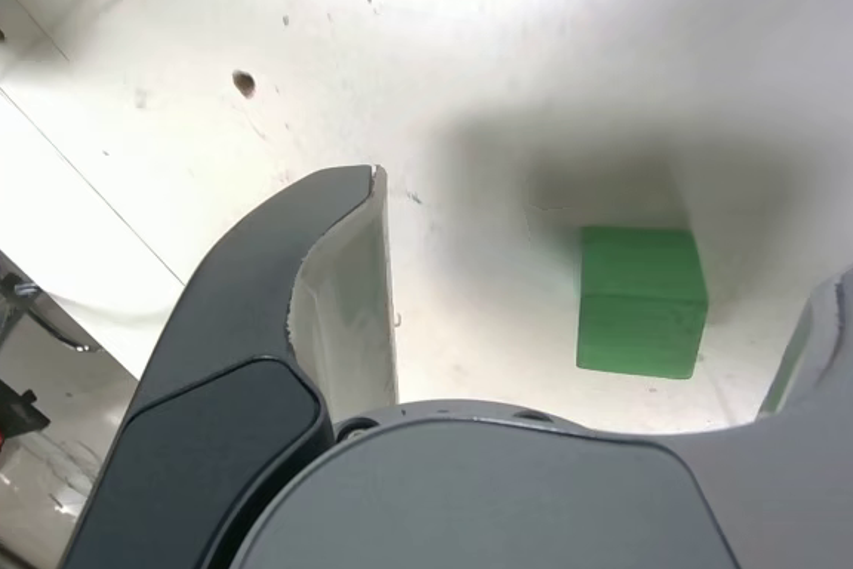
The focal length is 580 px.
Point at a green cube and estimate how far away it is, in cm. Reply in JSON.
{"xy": [644, 301], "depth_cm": 19.1}
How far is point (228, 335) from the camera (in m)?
0.079
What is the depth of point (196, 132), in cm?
25.6
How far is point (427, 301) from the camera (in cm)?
27.6
